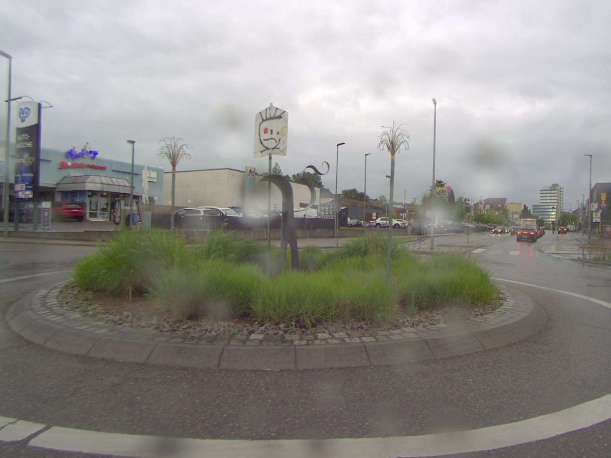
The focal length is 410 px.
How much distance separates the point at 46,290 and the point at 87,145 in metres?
36.6

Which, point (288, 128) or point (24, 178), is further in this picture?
point (24, 178)

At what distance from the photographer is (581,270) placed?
1883 cm

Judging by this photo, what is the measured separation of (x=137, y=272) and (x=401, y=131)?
5121mm

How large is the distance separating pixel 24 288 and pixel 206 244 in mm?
3681

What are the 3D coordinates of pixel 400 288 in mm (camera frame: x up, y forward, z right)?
(-909, 6508, 1512)

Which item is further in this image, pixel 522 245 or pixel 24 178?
pixel 522 245

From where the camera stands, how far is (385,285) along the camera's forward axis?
226 inches

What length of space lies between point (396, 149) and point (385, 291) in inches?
113

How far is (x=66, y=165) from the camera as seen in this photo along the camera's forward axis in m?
37.6

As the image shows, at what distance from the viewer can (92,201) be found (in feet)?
116

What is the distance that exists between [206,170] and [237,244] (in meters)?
42.9

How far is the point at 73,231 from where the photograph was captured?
67.3ft

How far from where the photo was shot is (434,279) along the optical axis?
6300 millimetres

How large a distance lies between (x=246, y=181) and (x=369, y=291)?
47.1 m

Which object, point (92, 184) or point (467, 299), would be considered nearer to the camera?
point (467, 299)

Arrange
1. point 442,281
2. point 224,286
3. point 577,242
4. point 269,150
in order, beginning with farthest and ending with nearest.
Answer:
1. point 577,242
2. point 269,150
3. point 442,281
4. point 224,286

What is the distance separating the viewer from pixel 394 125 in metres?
7.03

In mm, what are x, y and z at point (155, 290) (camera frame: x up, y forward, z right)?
(-818, 5758, -2071)

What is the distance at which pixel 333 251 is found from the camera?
1047cm

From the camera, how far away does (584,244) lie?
67.9 feet

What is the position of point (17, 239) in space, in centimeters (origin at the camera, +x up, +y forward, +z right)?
(-45, 1802, -1233)

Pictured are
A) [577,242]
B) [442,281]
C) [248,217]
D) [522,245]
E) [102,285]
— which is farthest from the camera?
[522,245]
